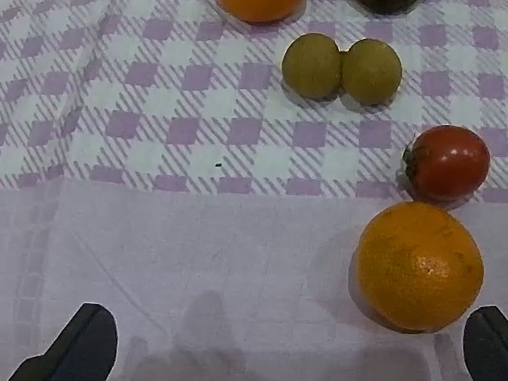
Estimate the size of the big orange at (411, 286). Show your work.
Real size ≈ 4.0 cm
Edges: (397, 331), (438, 207)
Size in pixels = √((438 - 397)² + (331 - 207)²) = 131 px
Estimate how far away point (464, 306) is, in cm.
13.0
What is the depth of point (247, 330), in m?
0.153
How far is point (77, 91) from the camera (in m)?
0.193
